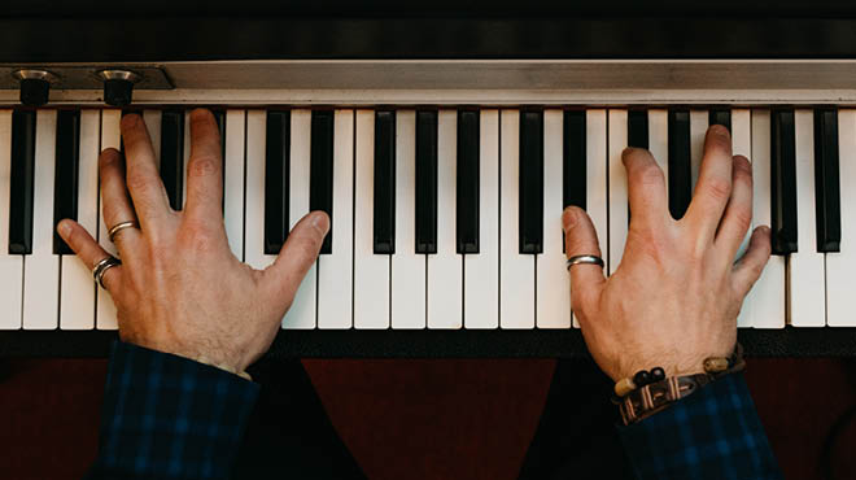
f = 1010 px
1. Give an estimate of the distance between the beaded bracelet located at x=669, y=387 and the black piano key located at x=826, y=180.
approx. 170 millimetres
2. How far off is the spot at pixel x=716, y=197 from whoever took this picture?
approx. 625 millimetres
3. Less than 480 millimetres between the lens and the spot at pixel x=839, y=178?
nope
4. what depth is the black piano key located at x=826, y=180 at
approx. 645 millimetres
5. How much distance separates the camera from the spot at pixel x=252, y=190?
approx. 646 millimetres
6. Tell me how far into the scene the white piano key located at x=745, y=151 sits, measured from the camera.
approx. 650 millimetres
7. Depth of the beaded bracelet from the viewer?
approx. 612 millimetres
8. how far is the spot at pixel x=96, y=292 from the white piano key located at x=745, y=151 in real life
approx. 428 millimetres
